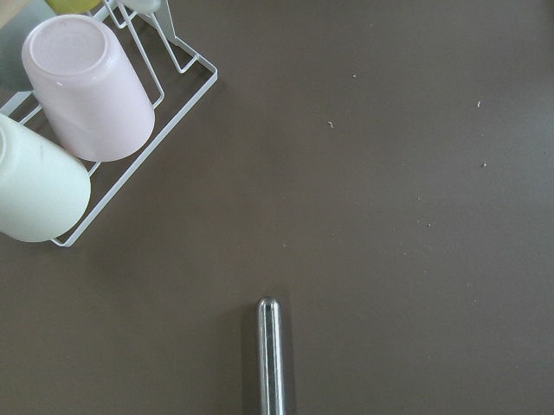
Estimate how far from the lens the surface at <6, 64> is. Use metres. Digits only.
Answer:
0.282
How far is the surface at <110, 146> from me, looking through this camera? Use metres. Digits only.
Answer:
0.292
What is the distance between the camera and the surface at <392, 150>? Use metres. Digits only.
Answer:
0.435
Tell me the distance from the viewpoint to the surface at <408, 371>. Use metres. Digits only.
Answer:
0.399
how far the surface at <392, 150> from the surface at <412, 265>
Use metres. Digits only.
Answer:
0.125
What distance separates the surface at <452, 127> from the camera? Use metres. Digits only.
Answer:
0.449
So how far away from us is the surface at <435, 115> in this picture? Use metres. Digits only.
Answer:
0.449
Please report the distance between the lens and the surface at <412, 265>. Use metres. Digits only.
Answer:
0.417
